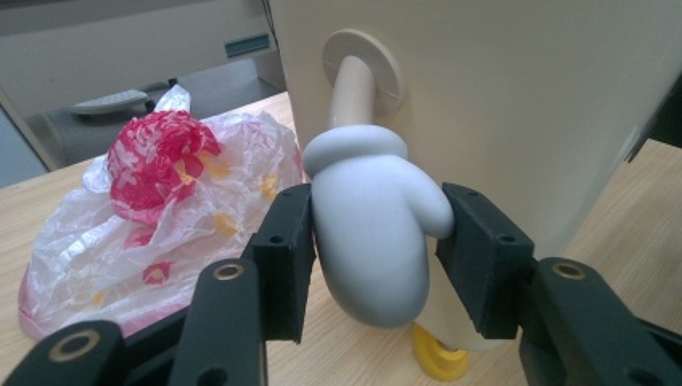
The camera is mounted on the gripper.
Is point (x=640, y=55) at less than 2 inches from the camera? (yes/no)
No.

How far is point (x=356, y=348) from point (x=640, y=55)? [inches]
9.2

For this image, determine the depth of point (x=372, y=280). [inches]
3.4

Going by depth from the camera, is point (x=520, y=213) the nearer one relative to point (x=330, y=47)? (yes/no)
Yes.

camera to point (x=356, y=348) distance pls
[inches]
10.1

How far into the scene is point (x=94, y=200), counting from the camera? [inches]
12.3

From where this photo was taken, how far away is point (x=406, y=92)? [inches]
5.6

